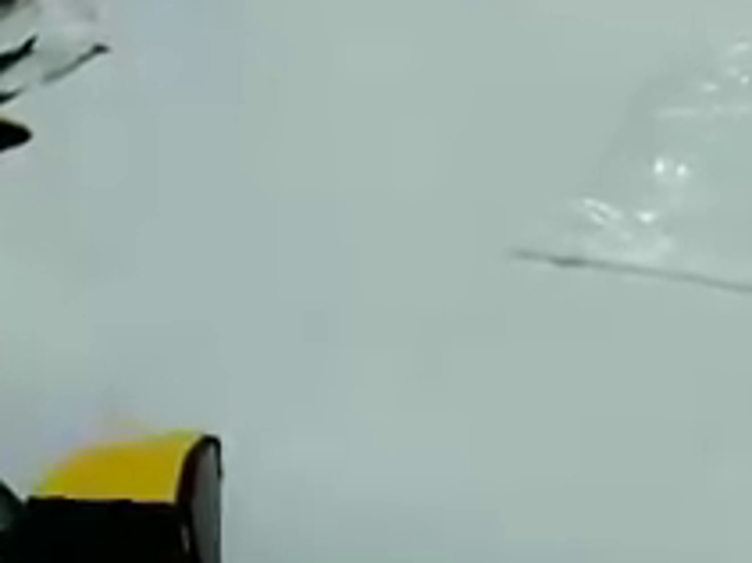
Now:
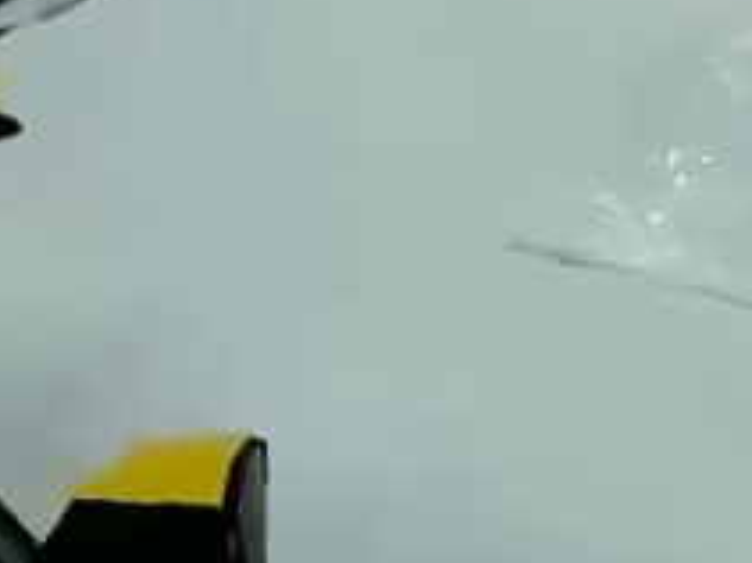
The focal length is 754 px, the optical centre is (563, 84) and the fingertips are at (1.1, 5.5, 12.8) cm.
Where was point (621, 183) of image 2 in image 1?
[611, 189]
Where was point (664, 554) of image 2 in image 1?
[679, 525]
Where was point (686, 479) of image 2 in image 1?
[692, 454]
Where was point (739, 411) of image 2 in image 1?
[738, 388]
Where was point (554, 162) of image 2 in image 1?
[543, 174]
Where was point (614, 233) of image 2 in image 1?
[606, 233]
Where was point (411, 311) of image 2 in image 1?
[422, 318]
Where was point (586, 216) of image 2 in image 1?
[577, 220]
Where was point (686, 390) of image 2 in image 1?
[685, 371]
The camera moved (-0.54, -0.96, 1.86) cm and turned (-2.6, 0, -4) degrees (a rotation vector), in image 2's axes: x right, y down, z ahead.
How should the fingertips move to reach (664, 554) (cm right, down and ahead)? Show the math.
Match in image 1: (679, 525)
Lens distortion: too large to triangulate
Depth ≈ 19.9 cm
Right of the camera ≈ 3.1 cm
Down from the camera ≈ 14.5 cm
Offset = (right, down, depth) − fingertips = (3.1, 14.5, 19.9) − (1.1, 5.5, 12.8) = (2.0, 9.0, 7.1) cm
Would closing now pinch that exact spot? no
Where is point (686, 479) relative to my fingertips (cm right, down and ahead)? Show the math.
Match in image 1: (692, 454)
Lens distortion: too large to triangulate
Depth ≈ 22.2 cm
Right of the camera ≈ 4.1 cm
Down from the camera ≈ 13.0 cm
Offset = (right, down, depth) − fingertips = (4.1, 13.0, 22.2) − (1.1, 5.5, 12.8) = (3.0, 7.5, 9.4) cm
Would closing now pinch that exact spot? no
